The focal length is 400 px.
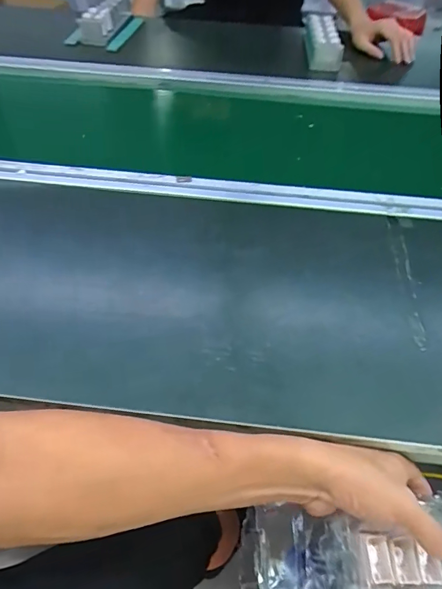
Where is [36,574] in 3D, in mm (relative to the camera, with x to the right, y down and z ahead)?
(-188, 284, 407)

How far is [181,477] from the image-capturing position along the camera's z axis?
27.6 centimetres

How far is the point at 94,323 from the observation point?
0.852m

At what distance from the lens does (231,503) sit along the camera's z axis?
299 mm

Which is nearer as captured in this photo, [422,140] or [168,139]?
[422,140]

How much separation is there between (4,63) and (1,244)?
1.263 feet

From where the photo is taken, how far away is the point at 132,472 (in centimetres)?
26.3

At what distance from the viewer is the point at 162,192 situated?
543 mm

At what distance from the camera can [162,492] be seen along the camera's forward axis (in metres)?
0.269

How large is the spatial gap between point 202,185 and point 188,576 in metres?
0.476

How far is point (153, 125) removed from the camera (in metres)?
0.934

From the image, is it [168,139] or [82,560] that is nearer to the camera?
[82,560]

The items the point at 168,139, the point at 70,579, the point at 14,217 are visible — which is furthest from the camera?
the point at 168,139

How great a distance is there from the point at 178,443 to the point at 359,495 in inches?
5.64

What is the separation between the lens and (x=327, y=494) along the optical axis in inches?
12.15

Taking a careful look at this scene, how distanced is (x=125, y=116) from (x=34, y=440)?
81.1 centimetres

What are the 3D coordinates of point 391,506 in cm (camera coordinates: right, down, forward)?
(12.7, 15.8, 29.9)

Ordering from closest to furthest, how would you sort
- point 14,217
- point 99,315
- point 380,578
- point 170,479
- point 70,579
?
1. point 170,479
2. point 380,578
3. point 70,579
4. point 14,217
5. point 99,315

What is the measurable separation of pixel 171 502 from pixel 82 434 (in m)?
0.077

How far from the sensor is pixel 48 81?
0.792 m

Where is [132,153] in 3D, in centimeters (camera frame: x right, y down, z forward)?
(-22.6, -36.3, 102.7)

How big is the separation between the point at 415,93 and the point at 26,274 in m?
0.840

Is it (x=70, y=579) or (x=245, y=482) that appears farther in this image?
(x=70, y=579)
